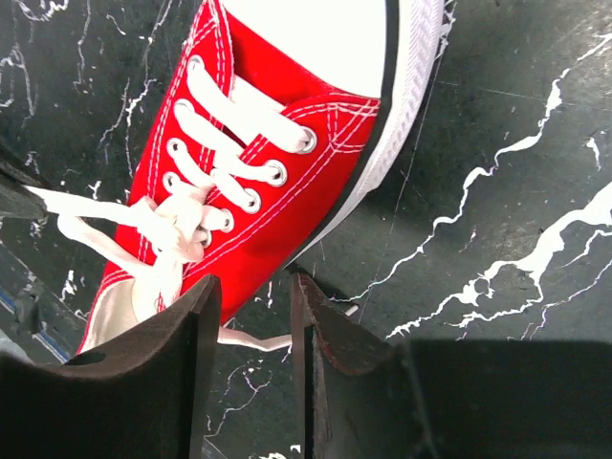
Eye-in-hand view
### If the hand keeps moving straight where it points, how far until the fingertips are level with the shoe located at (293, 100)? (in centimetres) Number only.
4.3

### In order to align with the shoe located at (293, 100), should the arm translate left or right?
right

